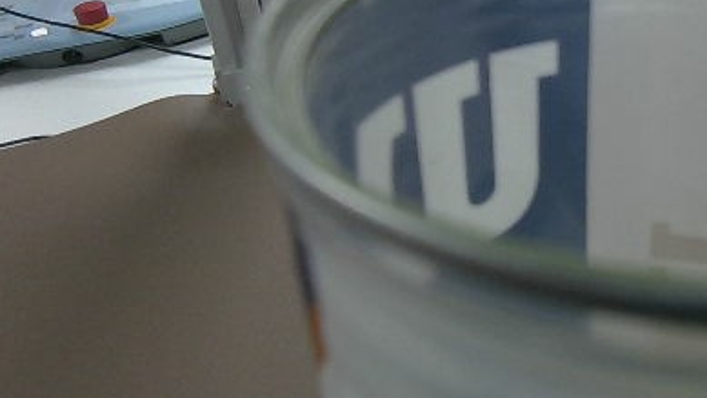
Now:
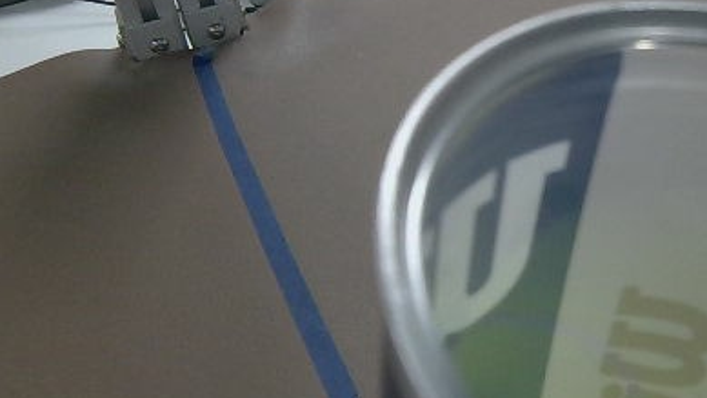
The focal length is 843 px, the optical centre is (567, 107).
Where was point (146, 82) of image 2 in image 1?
[238, 126]
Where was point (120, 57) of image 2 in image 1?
[214, 102]
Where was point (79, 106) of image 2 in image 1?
[174, 148]
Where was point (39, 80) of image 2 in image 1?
[137, 124]
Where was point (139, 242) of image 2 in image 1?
[230, 279]
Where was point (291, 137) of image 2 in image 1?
hidden
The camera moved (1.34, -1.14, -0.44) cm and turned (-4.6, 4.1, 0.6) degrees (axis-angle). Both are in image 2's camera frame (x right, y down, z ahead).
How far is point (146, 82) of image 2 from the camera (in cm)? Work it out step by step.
Match in image 1: (238, 126)
Lens distortion: small
Without the rotation = (238, 126) rotated by (4.6, -4.1, -0.6) degrees = (166, 62)
Shift in x = 166 - 146 = 20 px
Pixels from centre = 166 - 567 = -401 px
Depth = (focal length · move right - pixels from centre · move ahead) / shift = (843 · 1.34 - (-401) · (-0.44)) / 20 = (1129.62 - 176.44) / 20 = 953.18 / 20 = 47.7 cm
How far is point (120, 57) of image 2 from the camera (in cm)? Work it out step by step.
Match in image 1: (214, 102)
Lens distortion: small
Without the rotation = (214, 102) rotated by (4.6, -4.1, -0.6) degrees = (139, 37)
Shift in y = 37 - 57 = -20 px
Pixels from centre = 37 - 107 = -70 px
Depth = (focal length · move down - pixels from centre · move ahead) / shift = (843 · (-1.14) - (-70) · (-0.44)) / (-20) = (-961.02 - 30.8) / (-20) = -991.82 / (-20) = 49.6 cm
